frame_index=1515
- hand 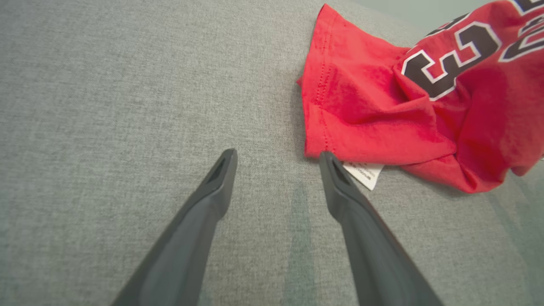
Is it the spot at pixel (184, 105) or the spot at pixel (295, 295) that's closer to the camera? Should be the spot at pixel (295, 295).
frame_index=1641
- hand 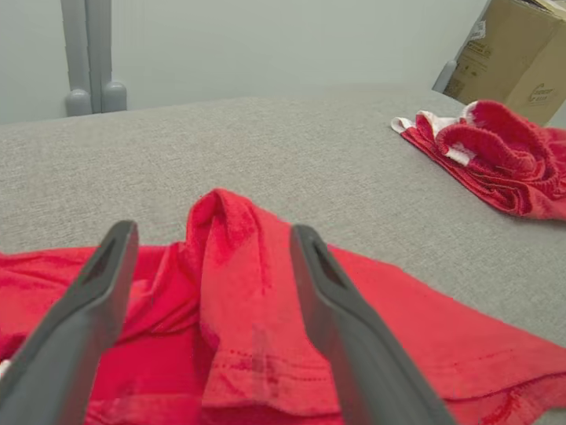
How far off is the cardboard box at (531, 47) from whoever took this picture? Its depth is about 93.0 cm.
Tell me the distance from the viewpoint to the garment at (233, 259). Estimated at 16.2 cm.
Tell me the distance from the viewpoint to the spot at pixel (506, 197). Close to 31.6 cm.
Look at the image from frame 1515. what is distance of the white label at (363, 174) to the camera Close to 13.2 cm.
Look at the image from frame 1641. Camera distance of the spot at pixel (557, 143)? That's 34.5 cm.
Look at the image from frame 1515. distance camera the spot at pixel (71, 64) It's about 10.7 cm away.
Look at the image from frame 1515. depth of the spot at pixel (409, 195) 13.6 cm from the camera.
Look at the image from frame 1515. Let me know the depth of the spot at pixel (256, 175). That's 11.1 cm.
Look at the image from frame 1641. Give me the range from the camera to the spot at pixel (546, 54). About 94.2 cm.
